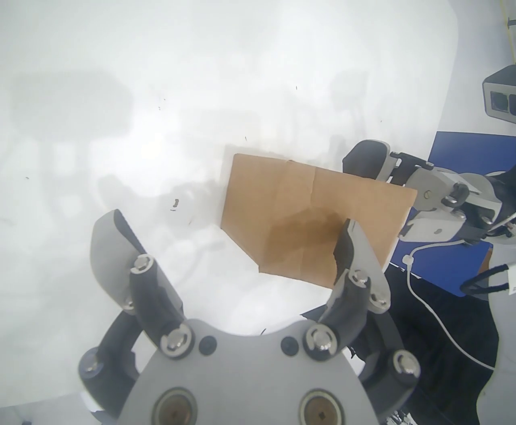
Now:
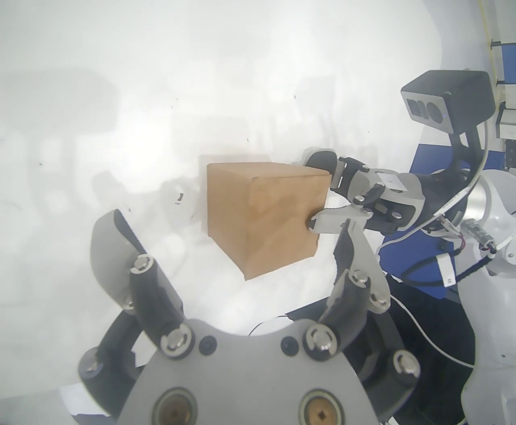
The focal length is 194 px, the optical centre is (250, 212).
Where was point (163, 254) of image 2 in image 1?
[173, 258]
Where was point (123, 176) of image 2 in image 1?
[129, 179]
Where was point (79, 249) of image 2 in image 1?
[89, 255]
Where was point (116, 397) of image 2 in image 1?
on the gripper
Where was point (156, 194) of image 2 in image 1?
[164, 196]
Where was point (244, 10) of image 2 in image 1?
out of view
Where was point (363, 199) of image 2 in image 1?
moved
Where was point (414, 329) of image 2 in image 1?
[435, 329]
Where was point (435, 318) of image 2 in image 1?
[458, 317]
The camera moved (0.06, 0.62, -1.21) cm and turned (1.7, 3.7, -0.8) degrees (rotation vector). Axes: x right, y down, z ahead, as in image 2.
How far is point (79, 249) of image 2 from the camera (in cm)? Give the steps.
Same point in image 1: (89, 255)
Lens distortion: too large to triangulate
Estimated depth ~ 15.4 cm
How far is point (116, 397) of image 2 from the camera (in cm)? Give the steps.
Same point in image 1: it moves with the camera, so can't triangulate
Estimated depth ~ 5.7 cm
